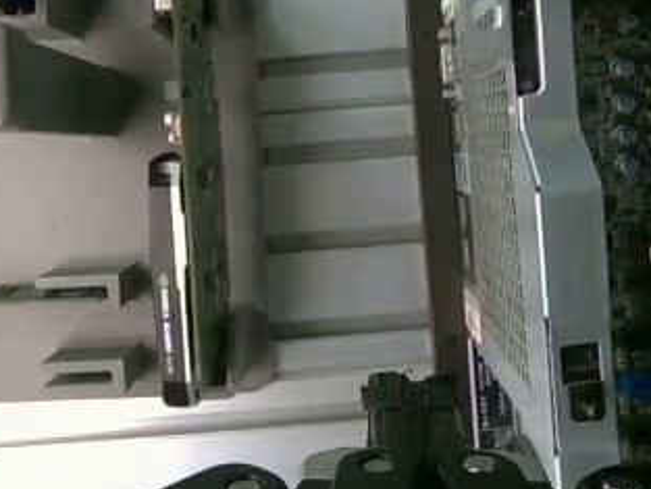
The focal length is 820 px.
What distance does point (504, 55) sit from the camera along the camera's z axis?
0.212 metres

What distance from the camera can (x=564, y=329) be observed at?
0.674 ft

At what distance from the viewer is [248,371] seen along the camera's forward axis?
0.371 meters

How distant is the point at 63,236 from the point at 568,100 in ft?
0.800

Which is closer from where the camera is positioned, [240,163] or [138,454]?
[240,163]

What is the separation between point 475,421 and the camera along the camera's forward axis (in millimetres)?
363

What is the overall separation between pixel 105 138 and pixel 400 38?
139mm

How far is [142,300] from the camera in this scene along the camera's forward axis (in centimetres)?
37.4

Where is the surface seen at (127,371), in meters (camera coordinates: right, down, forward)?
(-0.083, 0.053, 0.358)

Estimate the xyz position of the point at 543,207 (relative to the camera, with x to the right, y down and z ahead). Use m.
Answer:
(0.054, -0.009, 0.201)

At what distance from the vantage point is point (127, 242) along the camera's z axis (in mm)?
372

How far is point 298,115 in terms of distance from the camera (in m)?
0.367

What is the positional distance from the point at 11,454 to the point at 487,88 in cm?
28.0

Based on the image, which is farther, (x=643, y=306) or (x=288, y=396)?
(x=288, y=396)

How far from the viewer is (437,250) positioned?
0.357 metres

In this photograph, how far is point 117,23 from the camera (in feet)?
1.182

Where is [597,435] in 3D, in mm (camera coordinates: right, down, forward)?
(69, 48, 209)

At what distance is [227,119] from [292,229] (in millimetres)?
57

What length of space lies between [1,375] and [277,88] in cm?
17.9

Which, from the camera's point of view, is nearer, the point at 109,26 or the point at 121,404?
the point at 109,26

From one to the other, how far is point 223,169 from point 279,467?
5.45 inches
